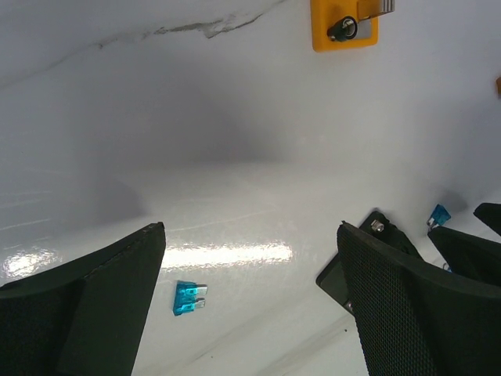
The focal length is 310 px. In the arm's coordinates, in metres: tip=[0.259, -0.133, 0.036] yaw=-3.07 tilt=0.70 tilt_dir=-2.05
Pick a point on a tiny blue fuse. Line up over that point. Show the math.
Tiny blue fuse: at (186, 301)
Where the gripper would land: (218, 207)
Error right in the picture ~ -0.023 m
Error up in the picture ~ -0.055 m
Picture right, in the arm's axes = (cos(yaw), sin(yaw)) = (cos(-3.07), sin(-3.07)) = (-0.997, -0.072)
Picture up, in the arm's axes = (-sin(yaw), cos(yaw)) = (0.072, -0.997)
Move = error right * picture right + error up * picture up = -0.023 * (-0.997, -0.072) + (-0.055) * (0.072, -0.997) = (0.019, 0.056) m
Target = tip + move = (0.259, -0.133) + (0.019, 0.056) = (0.278, -0.077) m
Length of the move = sqrt(0.019**2 + 0.056**2) = 0.059 m
Lined up to begin with (within 0.02 m)? 0.059 >= 0.02, so no
